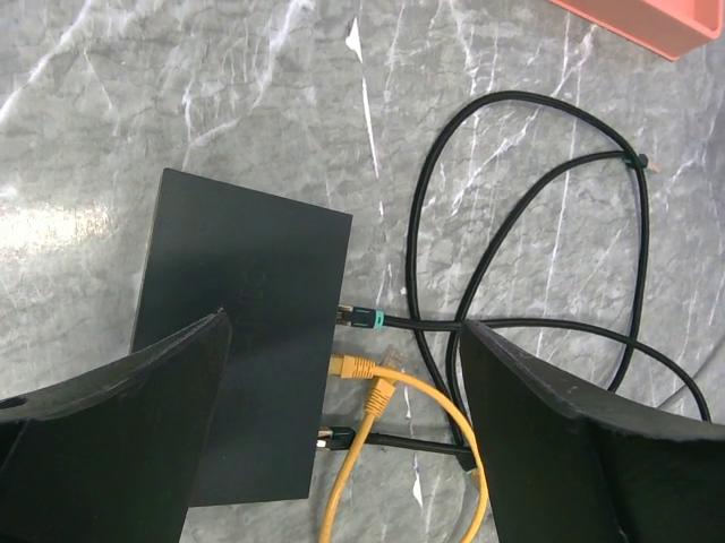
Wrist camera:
> Are the camera and the point at (255, 454) less than 10 centimeters apart? True or false?
false
> How far back from the lens is the point at (455, 359) (cm)? Leave out the unit.
31.9
> Checking: how far is the point at (30, 429) from my camera right now (cm)? Leave out the unit.
6.1
> Tell me the distance from the camera to the point at (181, 89). Answer in cm. Leave out the unit.
22.9
> What is the direct line distance between the point at (61, 215) and the point at (339, 365) (cm)? Leave out the unit.
15.9
> Would you say the point at (339, 365) is behind the point at (61, 215), depth-wise, from the camera's view? True or false?
true
